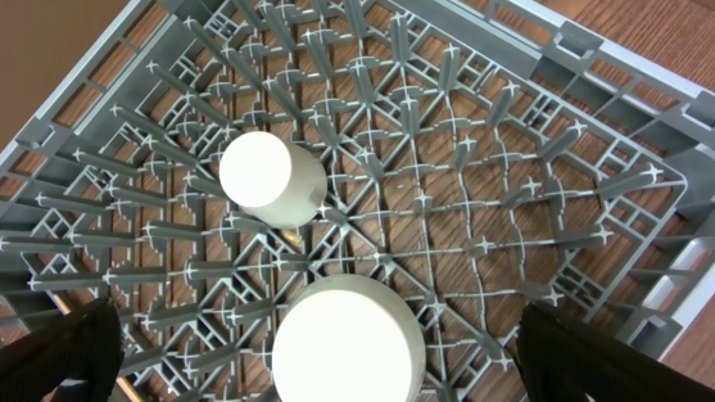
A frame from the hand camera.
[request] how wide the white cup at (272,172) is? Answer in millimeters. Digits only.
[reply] 59
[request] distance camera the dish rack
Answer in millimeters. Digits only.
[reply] 370
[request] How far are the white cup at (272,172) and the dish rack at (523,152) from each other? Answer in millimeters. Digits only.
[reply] 226
